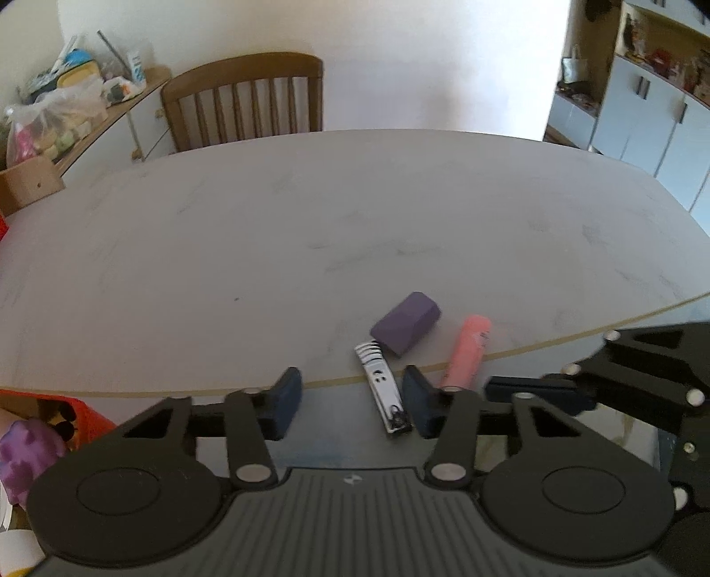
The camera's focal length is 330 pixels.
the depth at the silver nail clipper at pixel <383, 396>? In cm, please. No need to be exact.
Depth: 16cm.
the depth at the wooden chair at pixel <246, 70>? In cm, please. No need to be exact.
Depth: 71cm.
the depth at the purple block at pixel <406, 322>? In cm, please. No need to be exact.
Depth: 18cm.
